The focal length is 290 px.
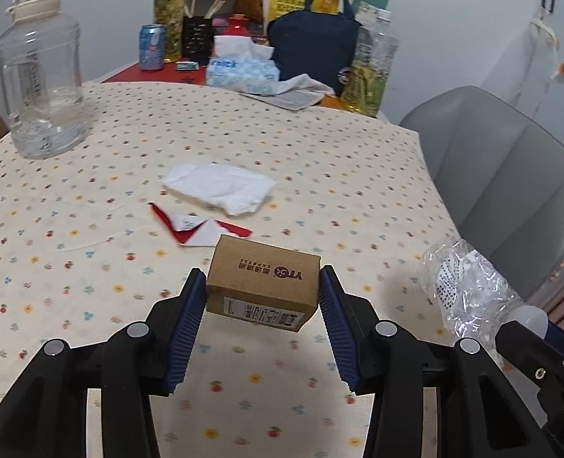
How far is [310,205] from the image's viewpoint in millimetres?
312

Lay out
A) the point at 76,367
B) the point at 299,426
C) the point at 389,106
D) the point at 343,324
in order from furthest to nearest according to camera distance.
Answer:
the point at 389,106
the point at 299,426
the point at 343,324
the point at 76,367

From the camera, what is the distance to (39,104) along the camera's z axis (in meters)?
0.239

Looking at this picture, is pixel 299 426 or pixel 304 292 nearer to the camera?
pixel 304 292

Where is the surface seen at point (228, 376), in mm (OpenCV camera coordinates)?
(-33, 96, 171)

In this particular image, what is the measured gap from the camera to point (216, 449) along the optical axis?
0.134 meters

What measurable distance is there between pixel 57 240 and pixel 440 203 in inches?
18.28

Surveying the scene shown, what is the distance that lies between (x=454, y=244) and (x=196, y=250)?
0.662 feet

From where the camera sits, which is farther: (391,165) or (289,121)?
(289,121)

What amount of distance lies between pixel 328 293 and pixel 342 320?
0.018 m

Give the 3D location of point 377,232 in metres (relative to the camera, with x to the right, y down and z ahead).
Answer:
(0.102, 0.005, 0.302)

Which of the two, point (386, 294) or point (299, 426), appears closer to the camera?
point (299, 426)

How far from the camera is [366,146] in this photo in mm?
447

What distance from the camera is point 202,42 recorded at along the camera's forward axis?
68.2 centimetres

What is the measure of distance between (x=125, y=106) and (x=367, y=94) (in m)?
0.465

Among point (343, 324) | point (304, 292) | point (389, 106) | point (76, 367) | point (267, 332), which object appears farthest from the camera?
point (389, 106)

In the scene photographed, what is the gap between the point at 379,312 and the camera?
229 millimetres

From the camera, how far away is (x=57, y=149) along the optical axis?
28.5 centimetres

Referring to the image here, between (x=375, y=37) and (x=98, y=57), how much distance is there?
990mm

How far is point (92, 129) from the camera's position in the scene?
34.6 centimetres

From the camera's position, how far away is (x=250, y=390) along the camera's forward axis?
0.549 ft

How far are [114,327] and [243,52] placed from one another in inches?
20.62

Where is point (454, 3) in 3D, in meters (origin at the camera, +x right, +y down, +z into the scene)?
(0.631, -0.755, 0.662)
